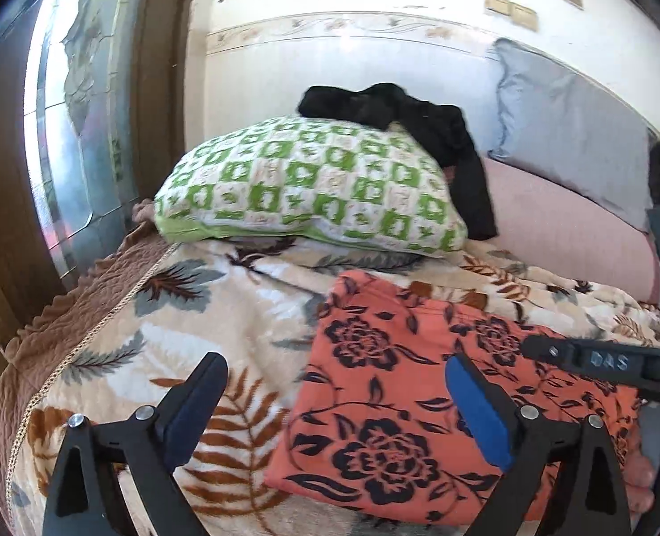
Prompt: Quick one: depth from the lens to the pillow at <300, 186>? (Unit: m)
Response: 0.363 m.

